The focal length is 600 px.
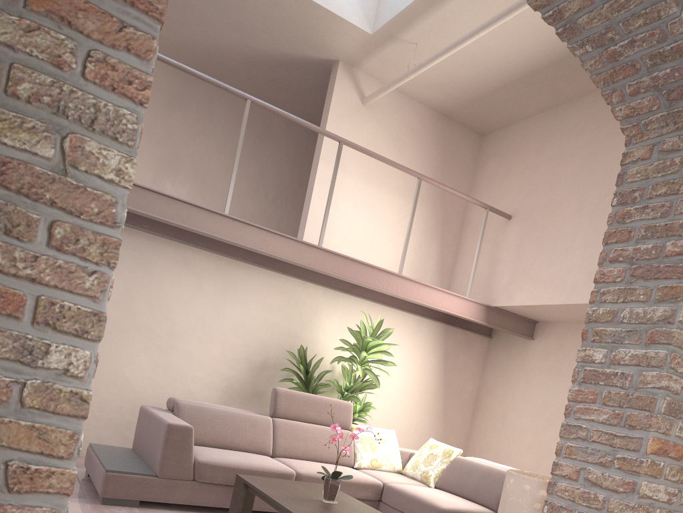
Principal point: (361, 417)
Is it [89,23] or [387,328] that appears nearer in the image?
[89,23]

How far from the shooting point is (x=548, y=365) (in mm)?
6509

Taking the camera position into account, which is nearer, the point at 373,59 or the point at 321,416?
the point at 321,416

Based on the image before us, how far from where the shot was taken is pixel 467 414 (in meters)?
7.37

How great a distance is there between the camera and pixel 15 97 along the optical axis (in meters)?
1.07

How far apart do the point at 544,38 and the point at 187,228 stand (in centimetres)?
336

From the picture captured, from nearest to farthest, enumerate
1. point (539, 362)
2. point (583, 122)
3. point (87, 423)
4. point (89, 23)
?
point (89, 23)
point (87, 423)
point (583, 122)
point (539, 362)

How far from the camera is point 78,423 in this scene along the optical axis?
1195mm

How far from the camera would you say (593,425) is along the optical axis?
90.9 inches

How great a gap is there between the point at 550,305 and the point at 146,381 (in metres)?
3.83

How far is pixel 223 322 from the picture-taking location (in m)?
5.74

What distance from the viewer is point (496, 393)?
712cm

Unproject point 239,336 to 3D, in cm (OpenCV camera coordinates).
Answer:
(-118, -79, 583)

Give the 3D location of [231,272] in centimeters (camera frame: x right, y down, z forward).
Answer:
(-123, -138, 571)

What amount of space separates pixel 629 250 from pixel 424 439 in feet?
16.1

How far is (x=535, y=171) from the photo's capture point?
20.2 feet

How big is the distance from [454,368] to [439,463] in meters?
2.19

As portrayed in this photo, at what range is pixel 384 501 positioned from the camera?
191 inches

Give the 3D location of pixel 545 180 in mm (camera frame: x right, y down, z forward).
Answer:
(1833, -2364, 6025)

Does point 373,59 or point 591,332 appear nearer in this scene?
point 591,332

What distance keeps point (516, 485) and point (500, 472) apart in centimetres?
210

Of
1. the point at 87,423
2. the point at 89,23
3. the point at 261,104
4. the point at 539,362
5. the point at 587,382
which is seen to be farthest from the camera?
the point at 539,362

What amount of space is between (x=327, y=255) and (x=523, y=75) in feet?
8.30
